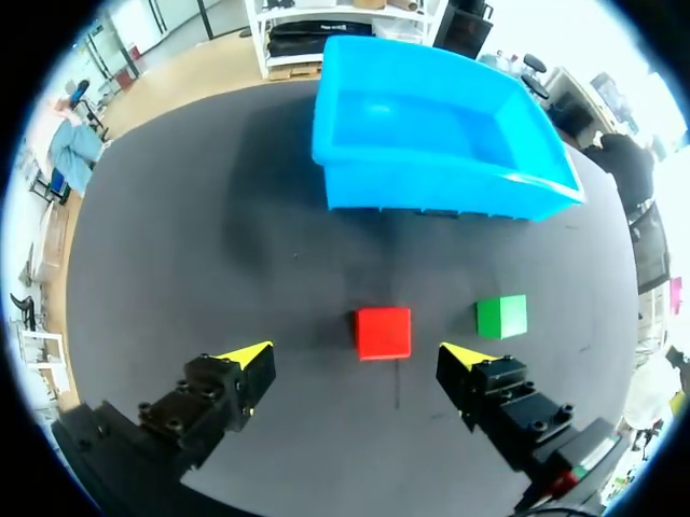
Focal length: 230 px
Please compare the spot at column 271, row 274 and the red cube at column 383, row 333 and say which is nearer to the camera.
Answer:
I'd say the red cube at column 383, row 333.
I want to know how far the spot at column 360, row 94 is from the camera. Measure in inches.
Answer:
7.4 in from the camera.
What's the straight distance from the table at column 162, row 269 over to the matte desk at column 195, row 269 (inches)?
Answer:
Around 1.6 in.
